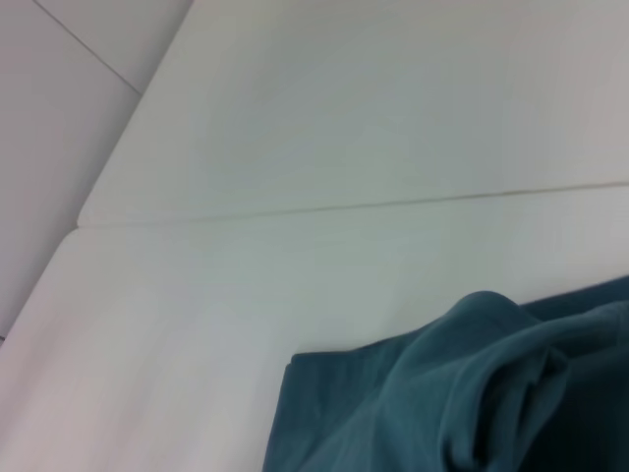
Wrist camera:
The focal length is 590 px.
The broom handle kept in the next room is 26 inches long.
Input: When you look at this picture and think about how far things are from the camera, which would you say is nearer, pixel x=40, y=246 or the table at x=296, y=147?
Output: the table at x=296, y=147
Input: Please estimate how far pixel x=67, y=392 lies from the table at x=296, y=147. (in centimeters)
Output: 31.9 centimeters
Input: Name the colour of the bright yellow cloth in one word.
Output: Teal
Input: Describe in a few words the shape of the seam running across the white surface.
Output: A thin, nearly straight line
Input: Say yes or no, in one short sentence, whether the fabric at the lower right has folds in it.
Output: Yes, the fabric has folds in it.
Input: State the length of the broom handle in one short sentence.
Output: The broom handle is 26 inches long.
